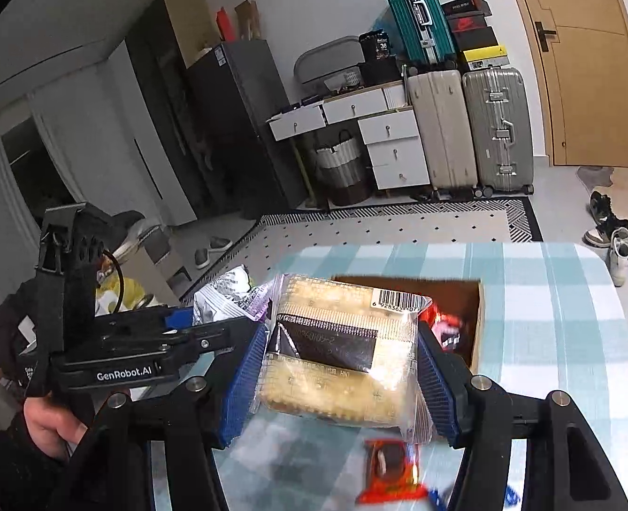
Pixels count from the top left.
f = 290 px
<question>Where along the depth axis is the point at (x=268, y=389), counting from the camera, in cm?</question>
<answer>10.5 centimeters.</answer>
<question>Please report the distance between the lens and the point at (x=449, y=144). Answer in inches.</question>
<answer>55.6 inches.</answer>
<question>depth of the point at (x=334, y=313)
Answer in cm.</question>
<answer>11.8 centimeters.</answer>
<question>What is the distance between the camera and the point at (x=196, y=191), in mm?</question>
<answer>2760 millimeters.</answer>
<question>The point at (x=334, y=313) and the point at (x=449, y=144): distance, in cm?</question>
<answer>163.1 centimeters.</answer>
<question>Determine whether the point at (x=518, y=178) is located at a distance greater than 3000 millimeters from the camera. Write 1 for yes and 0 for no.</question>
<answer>0</answer>
